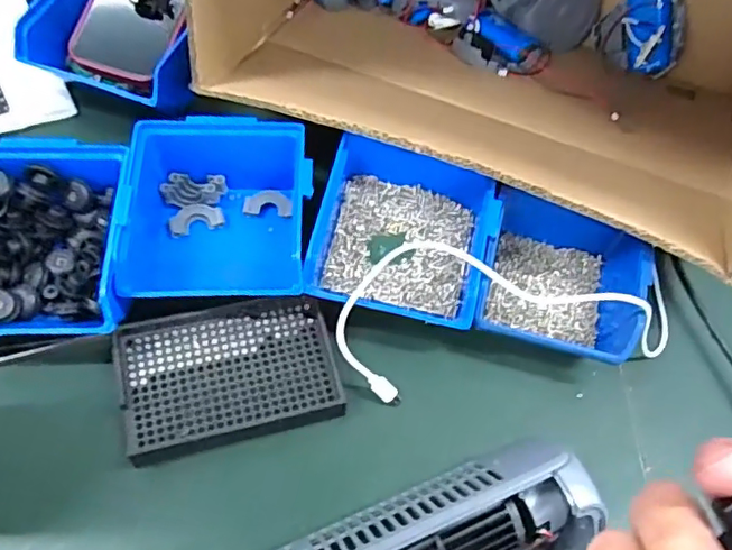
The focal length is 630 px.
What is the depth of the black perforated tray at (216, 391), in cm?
41.6
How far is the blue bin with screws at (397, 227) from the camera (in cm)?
45.2
